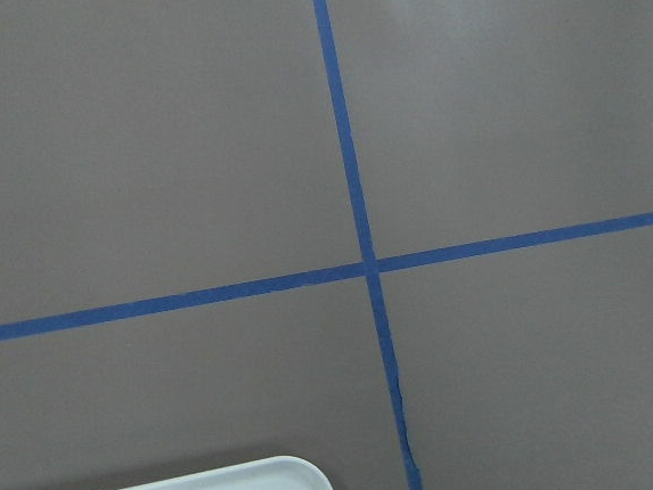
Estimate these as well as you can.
From the lens, point x=164, y=315 is about 413mm away.
From the lens, point x=233, y=25 is about 456mm away.
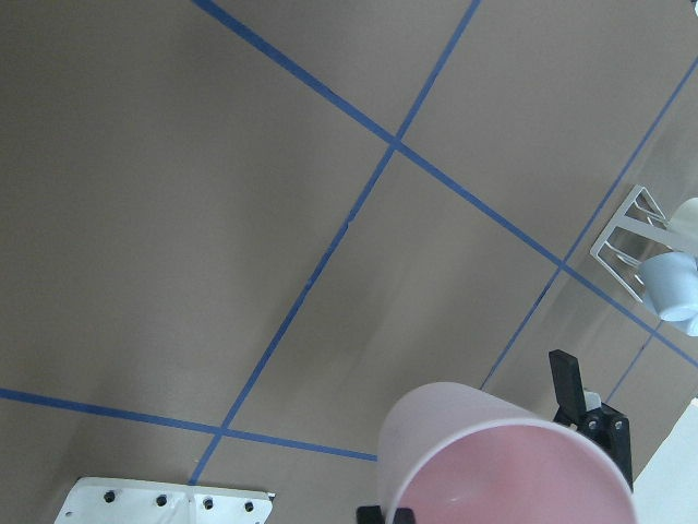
From the lens, point x=121, y=340 is about 502mm away.
From the lens, point x=113, y=330 is about 495mm away.
